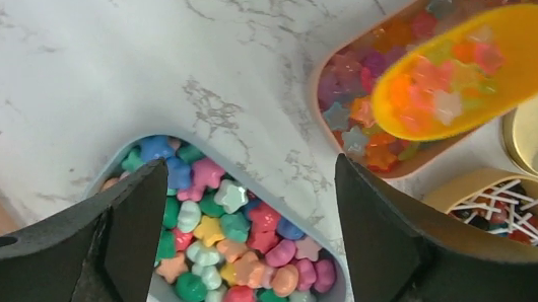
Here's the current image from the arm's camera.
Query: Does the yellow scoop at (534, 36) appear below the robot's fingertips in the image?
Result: No.
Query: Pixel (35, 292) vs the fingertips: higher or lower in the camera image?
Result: Lower.
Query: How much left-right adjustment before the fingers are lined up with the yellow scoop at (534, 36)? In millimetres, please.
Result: Right 169 millimetres.
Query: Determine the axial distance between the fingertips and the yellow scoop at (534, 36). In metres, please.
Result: Approximately 0.105 metres.
